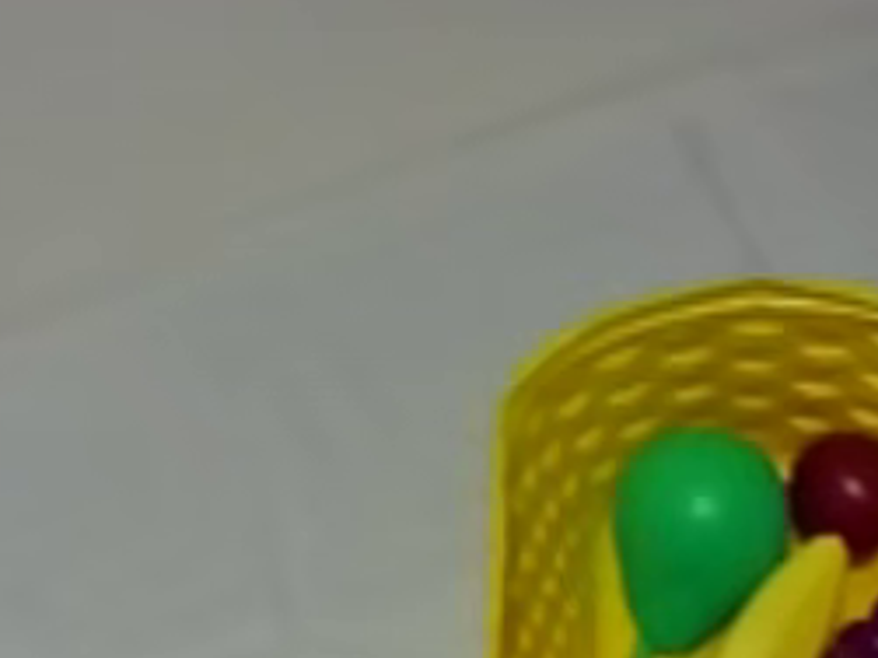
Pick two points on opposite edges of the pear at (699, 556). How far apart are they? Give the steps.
True size: about 7.7 cm
Edges: (699, 428), (699, 645)
Size in the image = 645 - 428 = 217 px
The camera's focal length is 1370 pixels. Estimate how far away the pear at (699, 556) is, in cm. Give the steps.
Depth = focal length * true size / size in the image = 1370 * 7.7 / 217 = 48.6 cm
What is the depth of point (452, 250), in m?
0.594
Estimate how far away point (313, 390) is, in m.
0.573
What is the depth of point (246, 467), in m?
0.560
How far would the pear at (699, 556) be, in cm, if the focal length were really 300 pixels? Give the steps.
Depth = focal length * true size / size in the image = 300 * 7.7 / 217 = 10.6 cm
